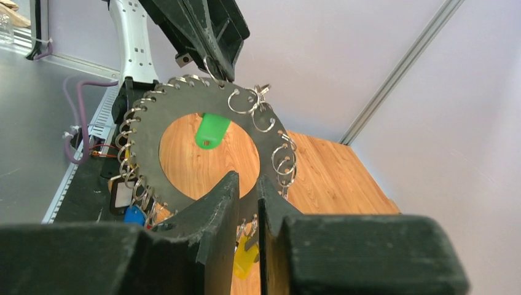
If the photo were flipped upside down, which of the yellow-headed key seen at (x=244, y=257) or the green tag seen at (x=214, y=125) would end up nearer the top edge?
The yellow-headed key.
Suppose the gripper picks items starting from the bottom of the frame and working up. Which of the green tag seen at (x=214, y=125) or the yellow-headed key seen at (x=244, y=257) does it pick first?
The yellow-headed key.
